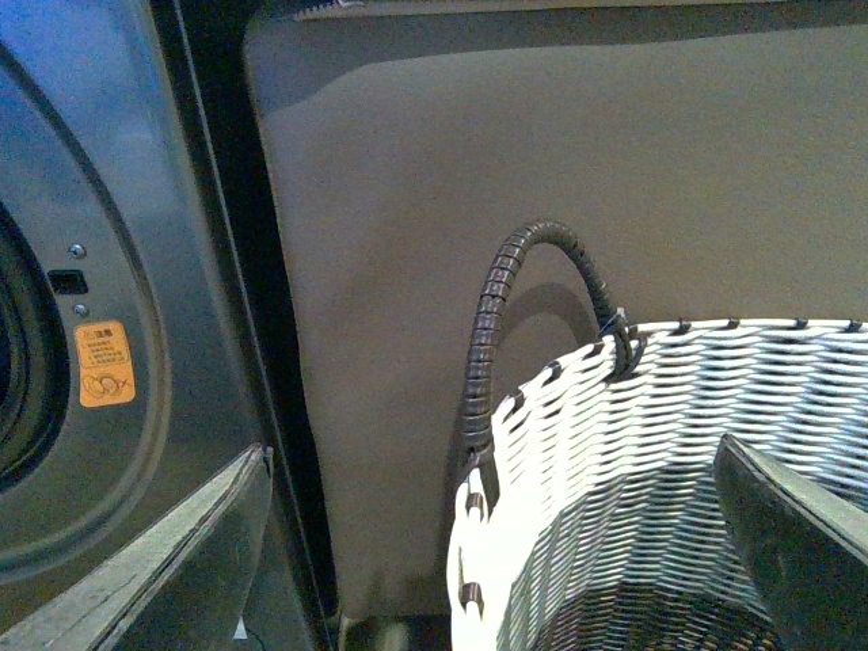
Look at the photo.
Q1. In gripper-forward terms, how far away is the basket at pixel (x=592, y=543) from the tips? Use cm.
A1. About 18 centimeters.

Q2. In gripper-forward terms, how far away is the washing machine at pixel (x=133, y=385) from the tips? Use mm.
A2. About 187 millimeters.

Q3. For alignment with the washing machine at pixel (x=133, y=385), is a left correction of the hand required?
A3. Yes.

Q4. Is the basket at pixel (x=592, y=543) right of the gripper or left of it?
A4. Right.

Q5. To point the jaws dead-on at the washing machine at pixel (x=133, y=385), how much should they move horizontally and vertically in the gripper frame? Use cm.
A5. 19 centimeters left / 12 centimeters down.

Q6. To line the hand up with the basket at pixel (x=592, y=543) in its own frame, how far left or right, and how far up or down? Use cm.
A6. 10 centimeters right / 25 centimeters down.

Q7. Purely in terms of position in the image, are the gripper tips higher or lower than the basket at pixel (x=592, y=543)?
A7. Higher.

